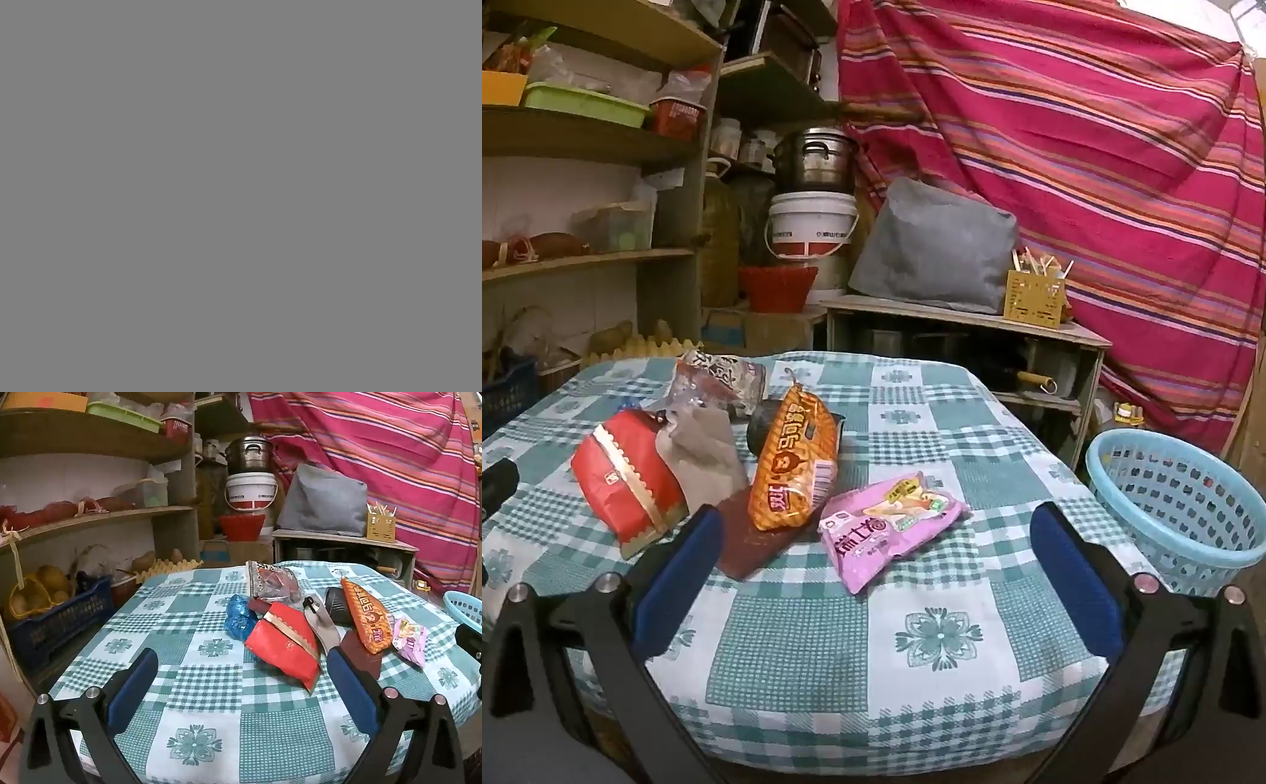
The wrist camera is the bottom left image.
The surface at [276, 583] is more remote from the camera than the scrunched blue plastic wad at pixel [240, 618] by 7 cm.
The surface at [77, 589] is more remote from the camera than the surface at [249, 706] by 35 cm.
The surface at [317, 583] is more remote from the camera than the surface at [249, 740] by 36 cm.
